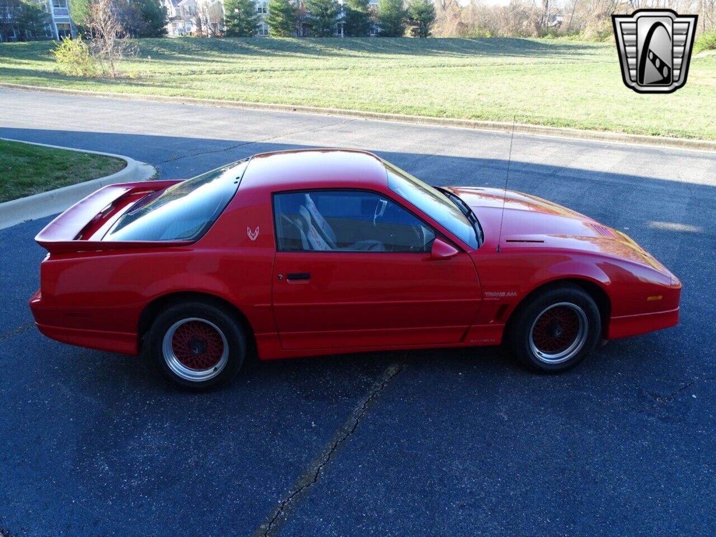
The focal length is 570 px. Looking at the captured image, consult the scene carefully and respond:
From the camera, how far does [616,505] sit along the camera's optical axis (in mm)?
2752

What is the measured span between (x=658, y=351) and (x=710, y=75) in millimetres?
28548

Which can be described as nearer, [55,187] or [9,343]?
[9,343]

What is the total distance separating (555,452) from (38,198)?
6715 mm

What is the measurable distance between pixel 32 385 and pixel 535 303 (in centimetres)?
325

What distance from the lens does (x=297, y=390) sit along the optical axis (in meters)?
3.66

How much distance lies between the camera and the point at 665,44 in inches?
357

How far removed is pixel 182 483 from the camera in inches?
114

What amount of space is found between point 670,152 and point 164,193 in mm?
10642

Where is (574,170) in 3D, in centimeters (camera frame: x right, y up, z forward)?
(364, 165, 965)

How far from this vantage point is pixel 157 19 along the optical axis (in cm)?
5150

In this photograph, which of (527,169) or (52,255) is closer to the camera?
(52,255)

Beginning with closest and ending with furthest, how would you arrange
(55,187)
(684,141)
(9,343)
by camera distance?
(9,343) < (55,187) < (684,141)

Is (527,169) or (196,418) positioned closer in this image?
(196,418)

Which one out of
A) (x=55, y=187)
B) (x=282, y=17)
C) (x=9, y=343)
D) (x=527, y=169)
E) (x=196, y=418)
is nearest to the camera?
(x=196, y=418)

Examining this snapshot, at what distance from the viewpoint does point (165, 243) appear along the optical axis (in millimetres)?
3467

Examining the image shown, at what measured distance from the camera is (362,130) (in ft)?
43.2

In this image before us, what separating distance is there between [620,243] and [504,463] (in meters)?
1.92

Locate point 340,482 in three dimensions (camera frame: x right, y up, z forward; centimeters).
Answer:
(-9, -108, 291)

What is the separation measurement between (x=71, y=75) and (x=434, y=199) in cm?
2521

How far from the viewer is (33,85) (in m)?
20.3

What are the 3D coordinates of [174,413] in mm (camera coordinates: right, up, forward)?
(-1102, -871, 3447)

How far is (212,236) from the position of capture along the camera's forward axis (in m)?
3.47
